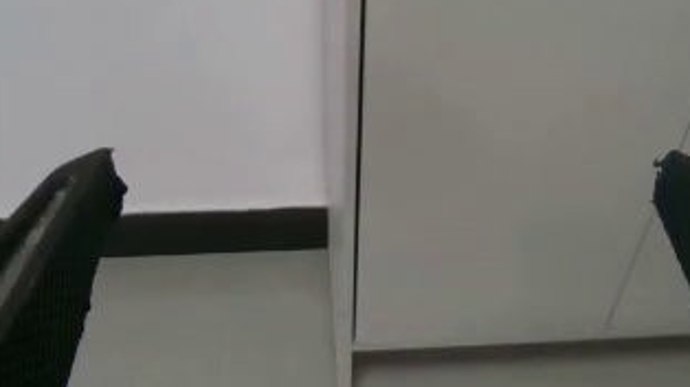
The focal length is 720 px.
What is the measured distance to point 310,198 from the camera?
2.807ft

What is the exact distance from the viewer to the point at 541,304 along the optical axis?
633mm

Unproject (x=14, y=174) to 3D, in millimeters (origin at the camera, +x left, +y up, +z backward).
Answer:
(373, 21, -792)

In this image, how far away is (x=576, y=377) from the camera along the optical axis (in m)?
0.784

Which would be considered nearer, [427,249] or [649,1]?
[649,1]

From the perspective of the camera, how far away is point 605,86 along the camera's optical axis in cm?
47.8

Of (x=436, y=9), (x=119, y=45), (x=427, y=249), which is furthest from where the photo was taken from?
(x=119, y=45)

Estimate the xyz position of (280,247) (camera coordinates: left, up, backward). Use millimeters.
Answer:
(84, -67, -895)

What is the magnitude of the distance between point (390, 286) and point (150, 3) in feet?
1.159

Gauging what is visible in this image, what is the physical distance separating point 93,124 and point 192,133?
10.5 centimetres

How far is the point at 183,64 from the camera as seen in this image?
0.725m

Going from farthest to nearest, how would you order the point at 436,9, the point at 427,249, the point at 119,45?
the point at 119,45
the point at 427,249
the point at 436,9

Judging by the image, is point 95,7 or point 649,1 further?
point 95,7

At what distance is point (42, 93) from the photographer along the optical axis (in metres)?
0.733

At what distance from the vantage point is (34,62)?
70.9 cm

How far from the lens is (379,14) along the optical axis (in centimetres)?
42.2

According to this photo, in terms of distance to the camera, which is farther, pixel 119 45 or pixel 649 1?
pixel 119 45

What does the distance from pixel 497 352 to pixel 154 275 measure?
41.3 centimetres

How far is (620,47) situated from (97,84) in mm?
510

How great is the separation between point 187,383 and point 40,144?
30.6 centimetres

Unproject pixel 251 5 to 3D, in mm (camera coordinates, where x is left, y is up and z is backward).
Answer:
(93, 182, -692)

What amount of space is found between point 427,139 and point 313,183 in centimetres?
36.3

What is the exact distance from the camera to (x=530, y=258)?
1.932ft
